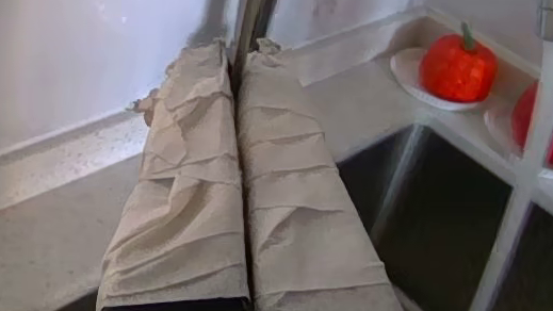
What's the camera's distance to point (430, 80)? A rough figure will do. 80 cm.
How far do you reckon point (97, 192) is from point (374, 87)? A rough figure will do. 36 cm.
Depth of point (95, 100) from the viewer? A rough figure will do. 54 cm.
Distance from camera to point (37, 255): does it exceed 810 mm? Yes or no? No.
